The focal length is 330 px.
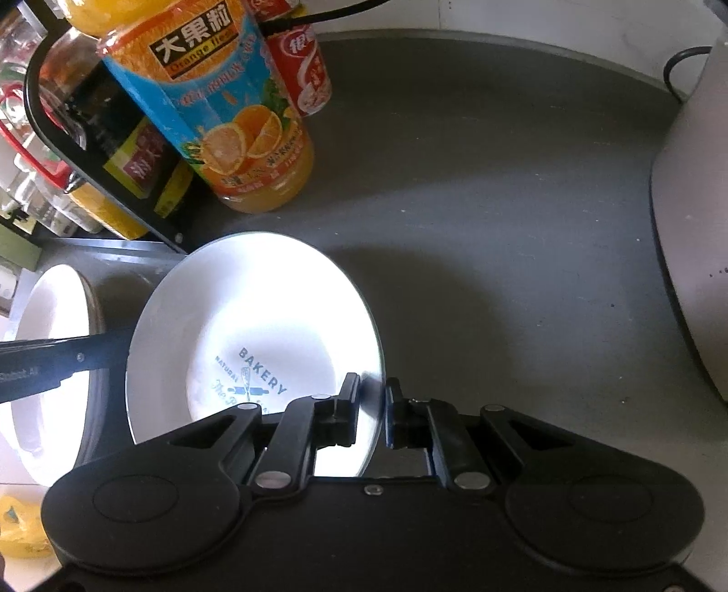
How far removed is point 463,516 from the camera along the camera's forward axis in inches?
1.81

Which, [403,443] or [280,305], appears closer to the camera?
[403,443]

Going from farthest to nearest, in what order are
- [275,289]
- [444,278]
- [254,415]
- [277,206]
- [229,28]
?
[277,206] > [444,278] > [275,289] > [229,28] > [254,415]

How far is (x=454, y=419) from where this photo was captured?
8.3cm

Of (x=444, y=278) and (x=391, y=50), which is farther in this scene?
(x=391, y=50)

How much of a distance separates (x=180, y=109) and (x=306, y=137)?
0.104 m

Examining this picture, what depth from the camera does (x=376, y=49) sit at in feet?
0.799

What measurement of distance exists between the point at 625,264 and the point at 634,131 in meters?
0.150

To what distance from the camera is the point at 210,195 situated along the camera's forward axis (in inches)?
10.05

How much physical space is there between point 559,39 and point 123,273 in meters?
0.446

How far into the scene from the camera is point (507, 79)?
239mm

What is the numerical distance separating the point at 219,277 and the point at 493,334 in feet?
0.529

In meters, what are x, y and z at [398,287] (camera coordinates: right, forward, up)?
(0.016, 0.205, 0.007)

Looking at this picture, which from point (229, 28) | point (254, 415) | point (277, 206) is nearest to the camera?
point (254, 415)

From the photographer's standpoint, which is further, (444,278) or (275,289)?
(444,278)

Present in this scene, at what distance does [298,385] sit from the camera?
0.167 meters

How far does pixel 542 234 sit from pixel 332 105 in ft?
0.688

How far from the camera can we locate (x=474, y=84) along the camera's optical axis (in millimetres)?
253

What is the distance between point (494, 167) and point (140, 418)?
0.286 meters

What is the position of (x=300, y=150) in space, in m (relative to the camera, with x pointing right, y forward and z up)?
(-0.049, 0.211, 0.100)

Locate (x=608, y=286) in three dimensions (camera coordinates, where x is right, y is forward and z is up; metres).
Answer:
(0.155, 0.183, 0.008)

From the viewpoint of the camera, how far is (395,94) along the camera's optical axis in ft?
0.857

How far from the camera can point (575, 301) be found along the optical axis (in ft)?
0.605
